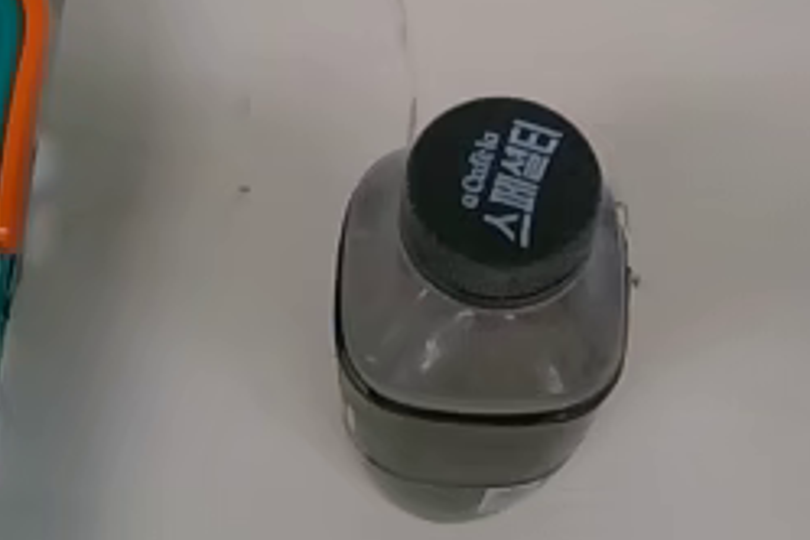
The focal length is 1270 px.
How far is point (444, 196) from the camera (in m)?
0.244
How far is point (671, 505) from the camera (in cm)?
38.9
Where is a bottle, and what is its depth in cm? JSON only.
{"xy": [483, 278], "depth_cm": 24.2}
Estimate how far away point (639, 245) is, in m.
0.427
